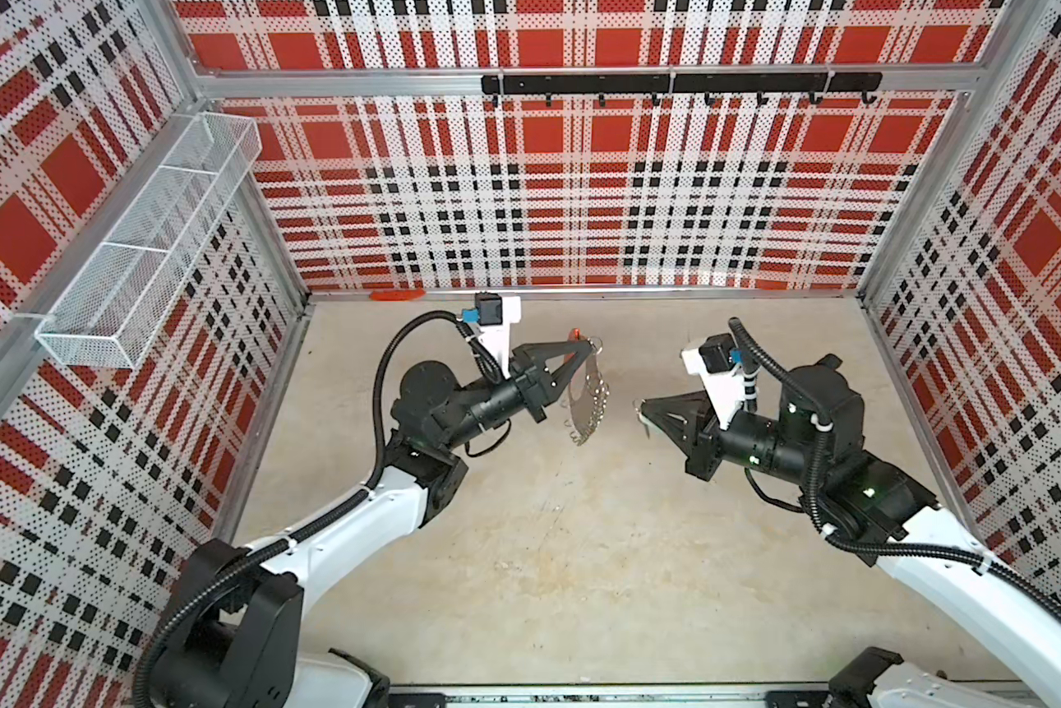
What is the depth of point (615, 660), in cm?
80.9
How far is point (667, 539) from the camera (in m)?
0.906
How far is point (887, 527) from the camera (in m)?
0.506
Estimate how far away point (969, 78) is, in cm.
91.8
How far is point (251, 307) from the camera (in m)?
1.128
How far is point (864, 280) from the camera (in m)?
1.254
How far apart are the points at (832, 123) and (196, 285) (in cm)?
106.5
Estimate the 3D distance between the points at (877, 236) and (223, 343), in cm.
122.8
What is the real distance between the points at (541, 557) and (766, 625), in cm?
32.6
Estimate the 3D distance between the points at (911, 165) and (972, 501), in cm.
57.7
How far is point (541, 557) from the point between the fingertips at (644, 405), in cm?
33.2
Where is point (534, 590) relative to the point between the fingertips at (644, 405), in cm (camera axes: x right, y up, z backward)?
-13.5, -27.7, -16.0
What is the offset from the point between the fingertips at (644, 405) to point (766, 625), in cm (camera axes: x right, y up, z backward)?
18.5, -31.3, -12.8
